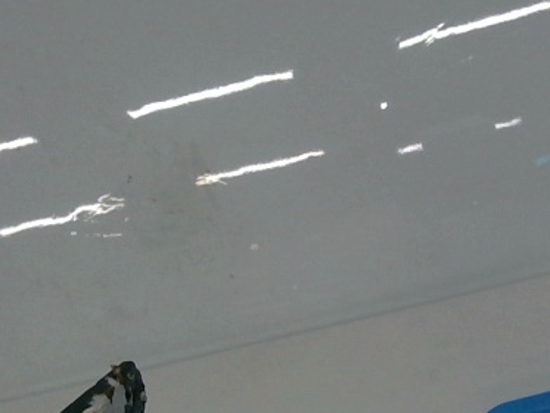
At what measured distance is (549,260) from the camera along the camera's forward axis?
0.574 meters

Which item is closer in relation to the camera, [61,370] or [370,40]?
[370,40]

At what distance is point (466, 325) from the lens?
53.9cm

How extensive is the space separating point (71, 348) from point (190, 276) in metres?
0.149

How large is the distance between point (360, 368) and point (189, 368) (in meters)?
0.178

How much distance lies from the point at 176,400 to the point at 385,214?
27.0 cm

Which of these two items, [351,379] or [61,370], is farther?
[61,370]

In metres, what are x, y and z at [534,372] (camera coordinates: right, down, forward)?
(0.216, 0.138, 0.467)

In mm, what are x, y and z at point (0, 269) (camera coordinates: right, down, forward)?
(-275, 65, 629)

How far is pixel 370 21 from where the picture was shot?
1.830 feet

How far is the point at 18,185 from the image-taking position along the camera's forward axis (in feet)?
2.018

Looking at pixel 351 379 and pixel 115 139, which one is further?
pixel 115 139

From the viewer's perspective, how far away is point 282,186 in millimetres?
590

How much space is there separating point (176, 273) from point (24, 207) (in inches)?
6.36

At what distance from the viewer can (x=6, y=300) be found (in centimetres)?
63.3

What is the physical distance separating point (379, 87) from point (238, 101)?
0.444ft

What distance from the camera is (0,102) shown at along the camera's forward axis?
604 millimetres

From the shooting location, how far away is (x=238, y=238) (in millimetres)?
602

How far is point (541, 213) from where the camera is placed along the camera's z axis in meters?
0.568

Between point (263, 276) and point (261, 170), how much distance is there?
0.353 ft

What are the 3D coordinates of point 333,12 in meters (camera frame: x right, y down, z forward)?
(0.056, -0.180, 0.560)
